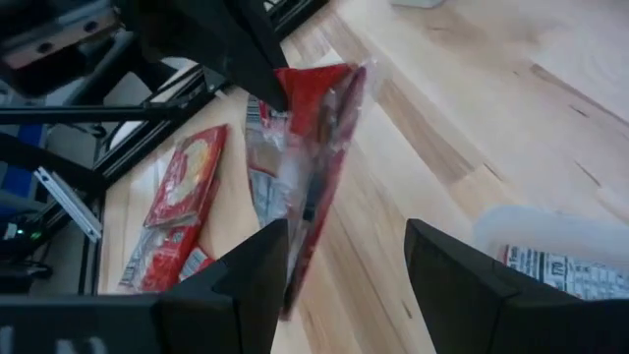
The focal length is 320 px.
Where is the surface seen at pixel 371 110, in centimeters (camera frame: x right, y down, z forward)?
(6.0, -7.5, 34.9)

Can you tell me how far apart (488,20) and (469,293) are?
13.72 inches

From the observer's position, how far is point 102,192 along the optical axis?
0.597m

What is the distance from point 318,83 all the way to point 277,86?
0.094 feet

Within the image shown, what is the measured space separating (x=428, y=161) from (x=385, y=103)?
9.1cm

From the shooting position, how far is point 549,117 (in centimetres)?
25.2

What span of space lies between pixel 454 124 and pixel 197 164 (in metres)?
0.345

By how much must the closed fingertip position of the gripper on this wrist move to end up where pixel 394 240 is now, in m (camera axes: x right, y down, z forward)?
(0.055, 0.033, 0.162)

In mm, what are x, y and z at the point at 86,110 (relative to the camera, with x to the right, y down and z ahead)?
(-355, -106, 486)

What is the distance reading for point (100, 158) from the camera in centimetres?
60.5

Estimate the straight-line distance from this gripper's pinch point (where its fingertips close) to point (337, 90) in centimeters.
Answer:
5.4

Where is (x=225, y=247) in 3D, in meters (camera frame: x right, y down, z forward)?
(-0.110, 0.081, 0.381)

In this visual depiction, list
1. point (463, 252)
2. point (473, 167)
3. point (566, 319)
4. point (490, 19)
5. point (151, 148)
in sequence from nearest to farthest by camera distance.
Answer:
1. point (566, 319)
2. point (463, 252)
3. point (473, 167)
4. point (490, 19)
5. point (151, 148)

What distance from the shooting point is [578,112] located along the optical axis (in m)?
0.243

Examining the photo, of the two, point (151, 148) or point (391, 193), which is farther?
point (151, 148)

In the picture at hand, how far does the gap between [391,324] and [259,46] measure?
8.45 inches

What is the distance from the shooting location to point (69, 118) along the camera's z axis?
477 mm

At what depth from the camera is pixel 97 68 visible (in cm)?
74.0

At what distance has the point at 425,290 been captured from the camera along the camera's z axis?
8.8cm

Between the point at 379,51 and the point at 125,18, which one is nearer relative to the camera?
the point at 125,18

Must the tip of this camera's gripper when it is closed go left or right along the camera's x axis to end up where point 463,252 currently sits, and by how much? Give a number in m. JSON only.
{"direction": "right", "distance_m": 0.026}

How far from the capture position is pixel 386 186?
297mm

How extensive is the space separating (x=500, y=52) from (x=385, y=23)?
156 mm

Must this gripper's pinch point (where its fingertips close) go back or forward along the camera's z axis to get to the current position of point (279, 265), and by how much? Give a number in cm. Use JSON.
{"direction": "back", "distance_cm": 2.2}

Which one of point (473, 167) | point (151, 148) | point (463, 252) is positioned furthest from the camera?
point (151, 148)

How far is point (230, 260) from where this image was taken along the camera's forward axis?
0.074 meters
